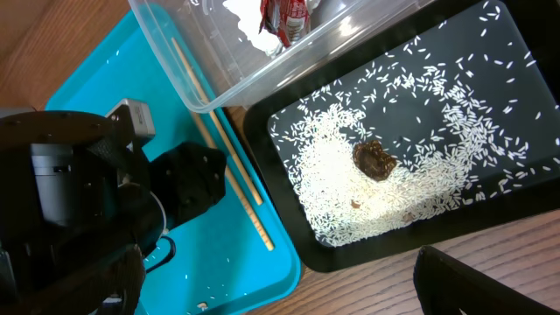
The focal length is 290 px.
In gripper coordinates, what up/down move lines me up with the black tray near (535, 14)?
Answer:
up by 3 inches
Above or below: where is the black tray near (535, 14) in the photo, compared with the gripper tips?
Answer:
above
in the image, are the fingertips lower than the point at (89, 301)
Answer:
no
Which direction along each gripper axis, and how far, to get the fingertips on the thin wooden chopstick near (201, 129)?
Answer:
left by 4 inches, then down by 2 inches, then forward by 11 inches
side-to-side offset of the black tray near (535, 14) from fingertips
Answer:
right by 8 inches
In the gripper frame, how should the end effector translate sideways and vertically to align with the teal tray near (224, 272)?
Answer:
left by 3 inches, then down by 9 inches
